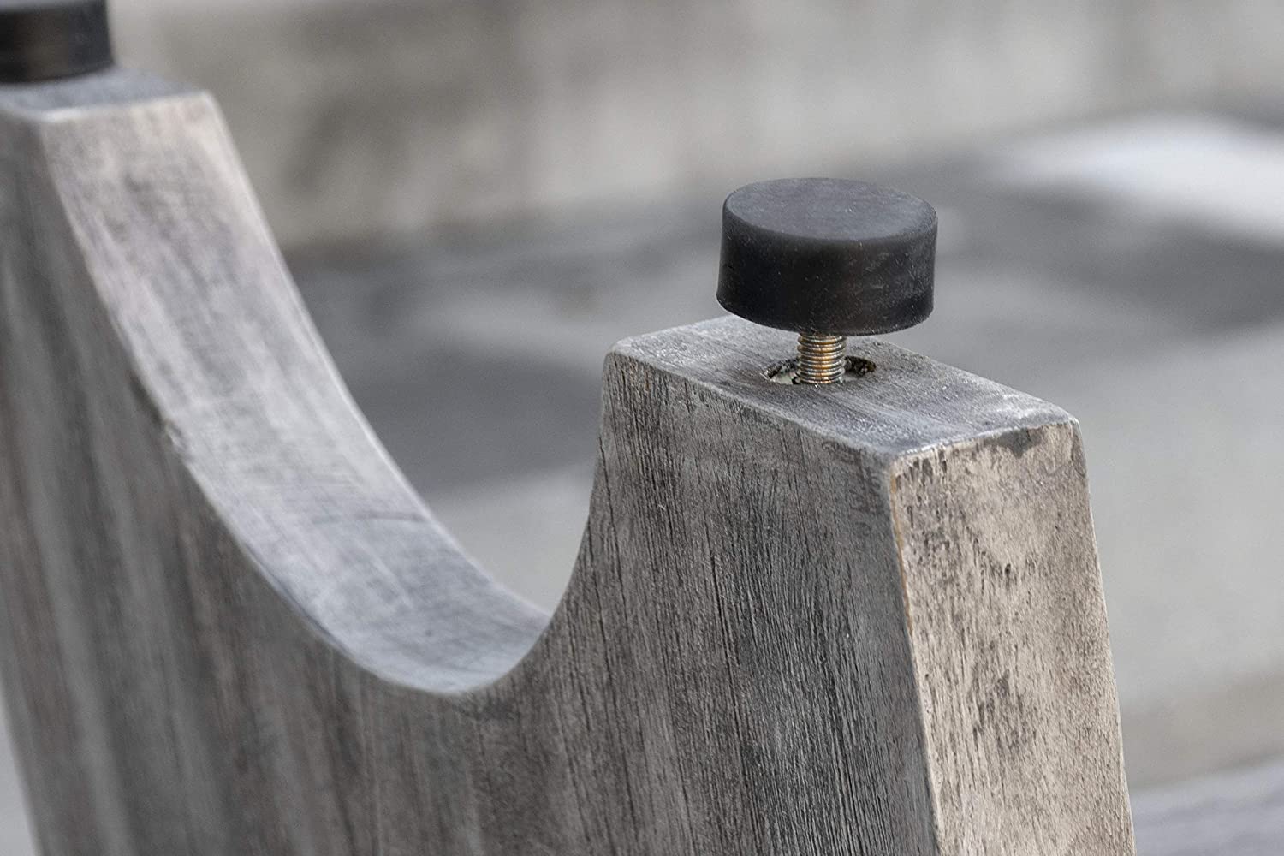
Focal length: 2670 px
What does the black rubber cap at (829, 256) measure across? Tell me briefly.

That'd be about 30 mm.

